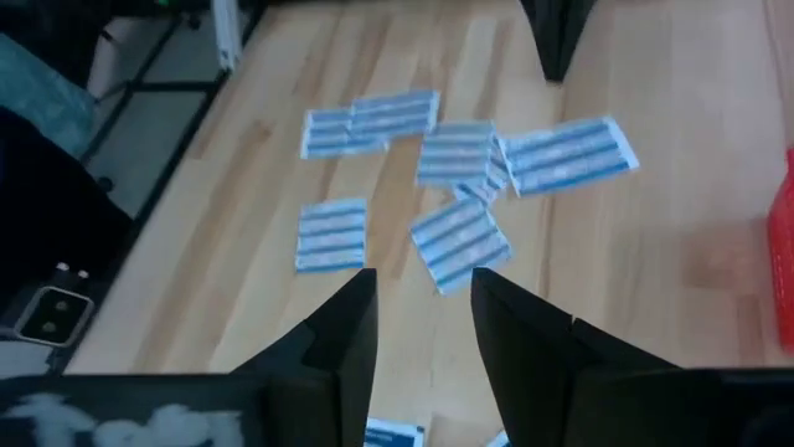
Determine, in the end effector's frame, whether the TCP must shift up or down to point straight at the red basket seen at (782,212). Down
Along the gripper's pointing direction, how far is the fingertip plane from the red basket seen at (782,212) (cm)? 11.9 centimeters
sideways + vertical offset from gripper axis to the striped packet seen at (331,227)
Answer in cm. Left: 6.3 centimeters / down: 7.0 centimeters
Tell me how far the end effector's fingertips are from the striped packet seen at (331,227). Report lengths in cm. 24.2 centimeters
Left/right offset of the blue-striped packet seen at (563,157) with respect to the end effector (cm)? Right: 12.2 centimeters
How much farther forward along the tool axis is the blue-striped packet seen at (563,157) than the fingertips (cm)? 21.5 centimeters
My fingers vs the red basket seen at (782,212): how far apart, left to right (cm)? Right: 21.0 centimeters
